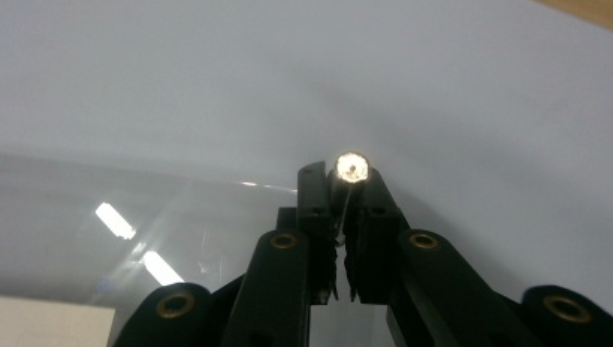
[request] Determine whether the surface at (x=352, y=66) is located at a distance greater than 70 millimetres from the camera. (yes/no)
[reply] yes
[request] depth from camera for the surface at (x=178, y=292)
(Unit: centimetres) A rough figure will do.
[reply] 6 centimetres
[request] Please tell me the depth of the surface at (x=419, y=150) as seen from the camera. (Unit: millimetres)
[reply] 147 millimetres
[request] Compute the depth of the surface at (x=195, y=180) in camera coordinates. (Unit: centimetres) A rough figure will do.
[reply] 15 centimetres
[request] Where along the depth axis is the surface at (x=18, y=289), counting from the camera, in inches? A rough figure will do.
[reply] 5 inches
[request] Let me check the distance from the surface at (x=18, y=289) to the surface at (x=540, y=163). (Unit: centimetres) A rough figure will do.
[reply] 23 centimetres
